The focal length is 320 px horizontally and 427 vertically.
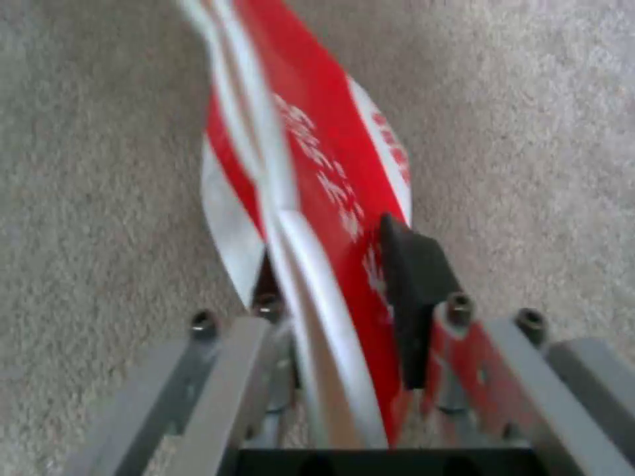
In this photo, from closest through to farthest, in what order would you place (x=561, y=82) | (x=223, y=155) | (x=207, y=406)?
(x=207, y=406)
(x=223, y=155)
(x=561, y=82)

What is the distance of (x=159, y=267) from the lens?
150 millimetres

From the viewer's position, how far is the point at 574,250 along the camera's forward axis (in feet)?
0.478

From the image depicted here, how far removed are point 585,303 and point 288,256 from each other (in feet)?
0.443

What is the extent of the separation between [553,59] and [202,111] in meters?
0.192

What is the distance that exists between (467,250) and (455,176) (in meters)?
0.028

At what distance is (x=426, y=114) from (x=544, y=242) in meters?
0.071

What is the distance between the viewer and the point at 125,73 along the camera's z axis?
0.586 ft

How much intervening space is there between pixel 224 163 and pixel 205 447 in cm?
9.5

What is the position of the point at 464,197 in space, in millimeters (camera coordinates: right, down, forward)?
(70, -13, 152)

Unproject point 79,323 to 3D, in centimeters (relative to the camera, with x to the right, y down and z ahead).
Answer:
(-10.6, 3.0, 14.2)

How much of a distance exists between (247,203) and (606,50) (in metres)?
0.205

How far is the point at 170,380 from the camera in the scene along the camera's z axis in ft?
0.231

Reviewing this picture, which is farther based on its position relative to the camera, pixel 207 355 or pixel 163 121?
pixel 163 121

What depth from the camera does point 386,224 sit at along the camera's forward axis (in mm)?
114

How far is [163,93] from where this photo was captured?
0.575 feet

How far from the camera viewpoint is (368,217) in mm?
123

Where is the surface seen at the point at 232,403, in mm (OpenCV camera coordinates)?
(-16, 24, 61)

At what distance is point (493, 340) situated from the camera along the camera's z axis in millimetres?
68

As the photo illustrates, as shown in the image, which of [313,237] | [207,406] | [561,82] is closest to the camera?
[207,406]

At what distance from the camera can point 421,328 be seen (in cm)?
8.7

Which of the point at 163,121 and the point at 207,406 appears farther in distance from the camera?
the point at 163,121

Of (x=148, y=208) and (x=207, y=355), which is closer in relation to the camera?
(x=207, y=355)
